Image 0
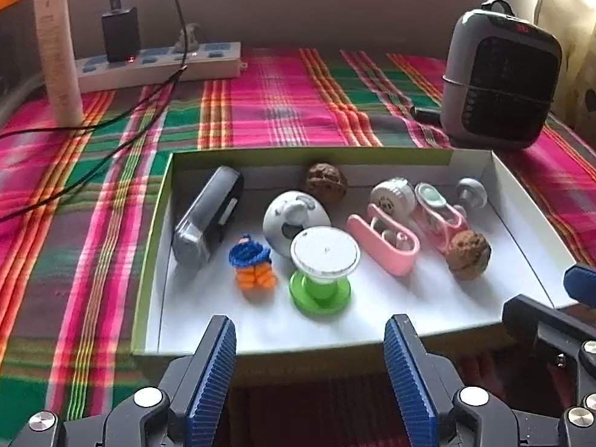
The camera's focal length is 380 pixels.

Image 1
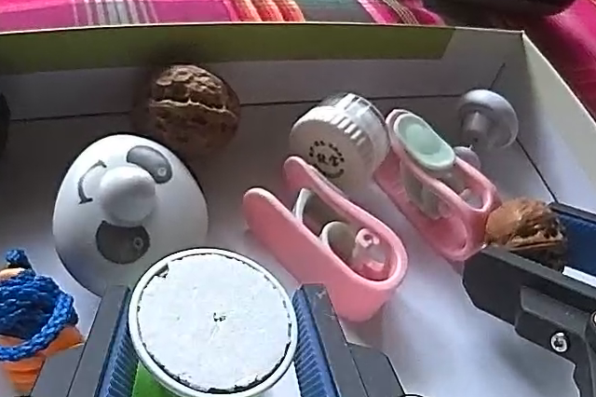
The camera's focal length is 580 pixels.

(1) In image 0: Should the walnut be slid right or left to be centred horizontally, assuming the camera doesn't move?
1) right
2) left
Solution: 2)
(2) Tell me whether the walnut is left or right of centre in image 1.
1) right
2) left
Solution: 2)
